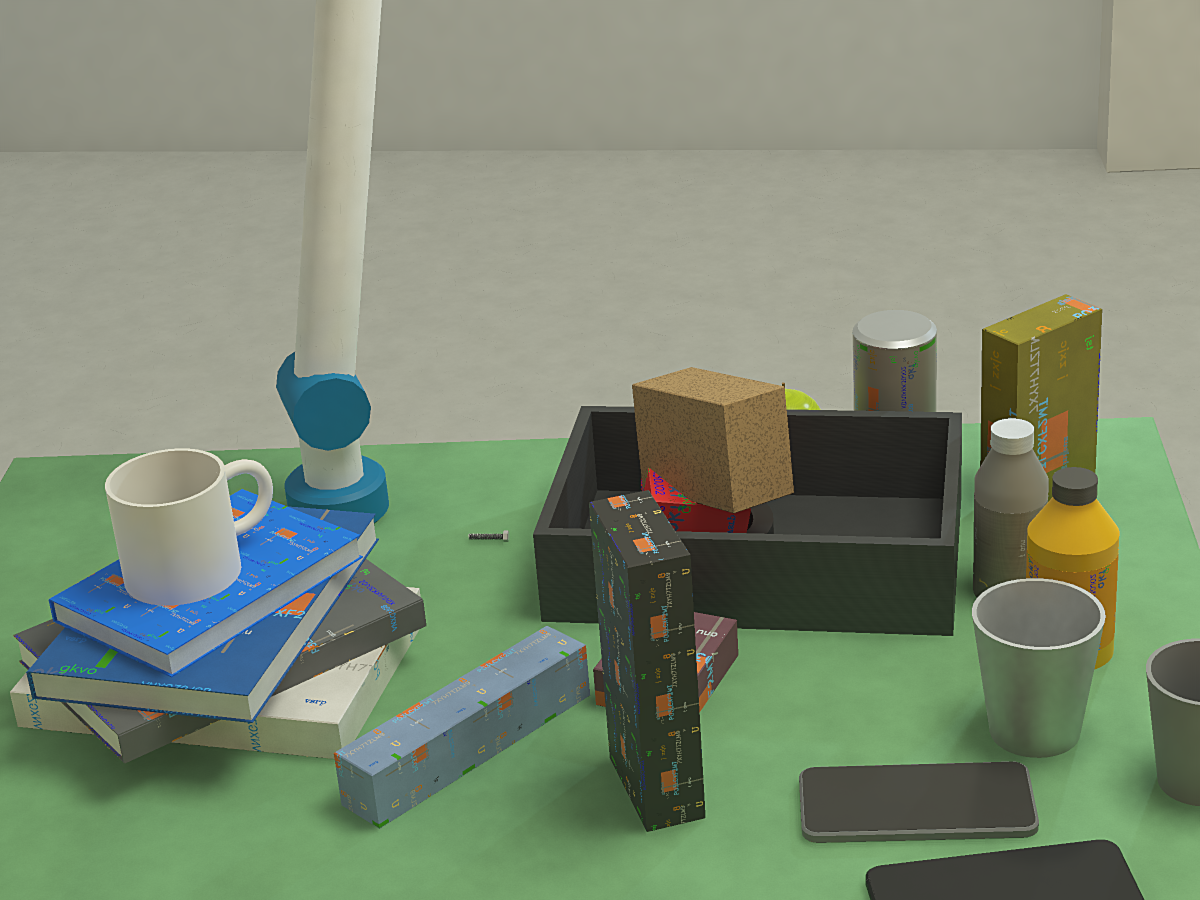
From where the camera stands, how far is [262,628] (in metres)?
1.529

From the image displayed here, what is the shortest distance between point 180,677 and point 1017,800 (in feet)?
1.802

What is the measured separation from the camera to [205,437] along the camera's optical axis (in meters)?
3.925

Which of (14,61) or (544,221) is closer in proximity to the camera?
(544,221)

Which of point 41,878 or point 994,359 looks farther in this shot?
point 994,359

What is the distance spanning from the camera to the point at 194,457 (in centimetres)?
155.8

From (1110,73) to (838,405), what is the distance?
1189mm

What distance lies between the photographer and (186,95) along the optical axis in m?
5.131

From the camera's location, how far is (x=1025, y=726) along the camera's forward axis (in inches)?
57.26

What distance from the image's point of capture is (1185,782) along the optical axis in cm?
140.6

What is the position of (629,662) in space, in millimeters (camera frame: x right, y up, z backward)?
(18, -131, -1379)

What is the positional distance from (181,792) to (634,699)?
0.330m

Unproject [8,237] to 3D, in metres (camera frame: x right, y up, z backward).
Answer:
(-1.267, 0.455, -4.808)

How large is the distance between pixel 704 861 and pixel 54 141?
13.745ft

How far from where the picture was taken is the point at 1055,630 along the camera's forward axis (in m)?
1.492

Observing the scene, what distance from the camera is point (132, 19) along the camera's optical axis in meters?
5.063

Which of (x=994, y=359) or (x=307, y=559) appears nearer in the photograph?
(x=307, y=559)
